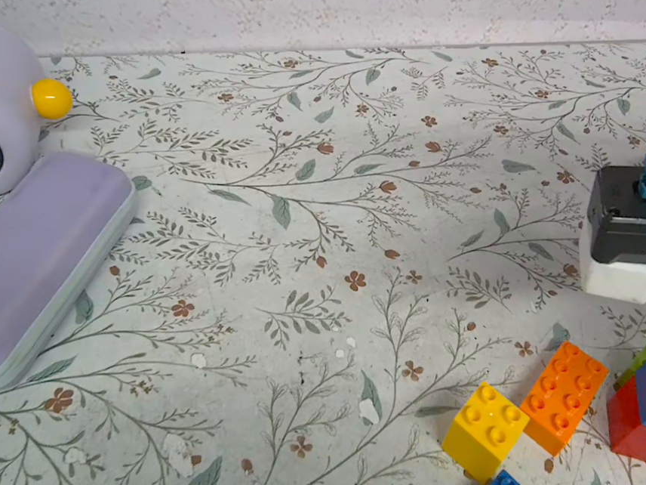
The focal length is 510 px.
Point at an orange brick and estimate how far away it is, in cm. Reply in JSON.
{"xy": [568, 386], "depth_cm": 31.2}
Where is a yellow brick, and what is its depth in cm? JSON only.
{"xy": [487, 427], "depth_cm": 27.4}
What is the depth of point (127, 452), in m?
0.293
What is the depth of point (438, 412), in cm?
31.7
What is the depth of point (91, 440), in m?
0.295
